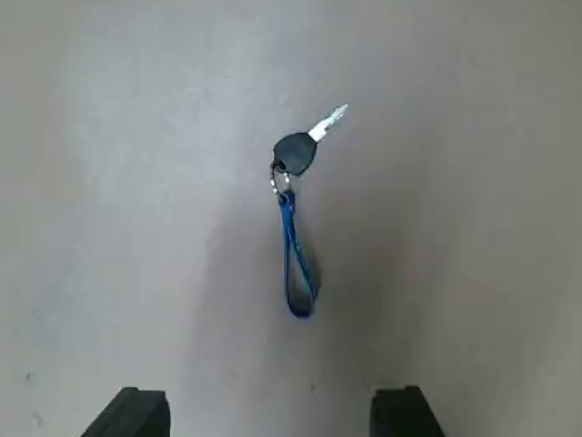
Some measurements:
Operator: how far away is the blue strap seen at 297,258 from the camera in this shot
[1] 20 inches
[2] 7 inches
[3] 14 inches
[4] 10 inches
Robot: [3]
Operator: What depth would a depth sensor at the camera report for the key seen at 297,153?
[1] 27 inches
[2] 52 inches
[3] 7 inches
[4] 14 inches
Robot: [4]
Operator: How far is the surface at 266,385 from me, looking through this camera?
[1] 7 inches
[2] 4 inches
[3] 10 inches
[4] 15 inches
Robot: [4]
Operator: camera to the surface at 164,293 distance pls
[1] 14 inches
[2] 25 inches
[3] 8 inches
[4] 5 inches
Robot: [1]
Operator: Taking depth into account, what's the distance between the key seen at 297,153 and the blue strap seen at 297,258?
[1] 15 inches
[2] 3 inches
[3] 1 inch
[4] 7 inches
Robot: [2]
Operator: Find the distance between the surface at 298,324 and the camera.
[1] 15 inches
[2] 10 inches
Robot: [1]
